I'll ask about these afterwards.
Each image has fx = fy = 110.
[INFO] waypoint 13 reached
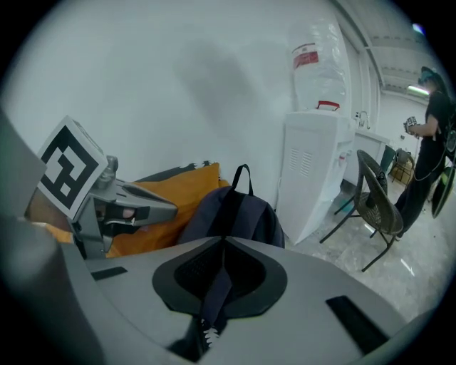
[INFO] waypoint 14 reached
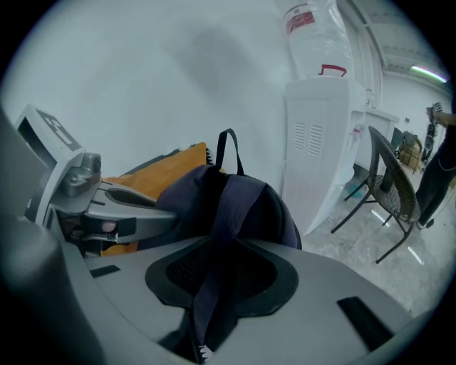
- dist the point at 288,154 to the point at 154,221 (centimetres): 60
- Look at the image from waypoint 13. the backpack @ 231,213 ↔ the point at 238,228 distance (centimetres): 3
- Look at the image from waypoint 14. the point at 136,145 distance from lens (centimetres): 34
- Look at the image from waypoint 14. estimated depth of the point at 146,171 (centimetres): 26
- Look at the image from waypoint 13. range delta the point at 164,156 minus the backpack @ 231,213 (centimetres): 24
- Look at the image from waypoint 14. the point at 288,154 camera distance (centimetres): 50
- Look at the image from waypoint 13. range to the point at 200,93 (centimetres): 36
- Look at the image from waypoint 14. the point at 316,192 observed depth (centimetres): 40
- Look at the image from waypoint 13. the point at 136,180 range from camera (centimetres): 44
